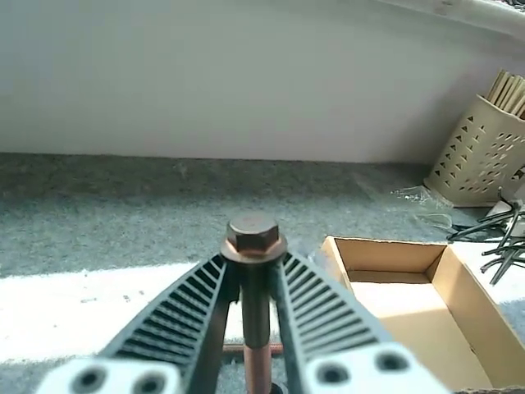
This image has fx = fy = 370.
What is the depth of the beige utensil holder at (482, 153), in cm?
53.0
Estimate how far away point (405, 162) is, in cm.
65.0
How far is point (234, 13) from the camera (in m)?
0.403
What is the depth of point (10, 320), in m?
0.278
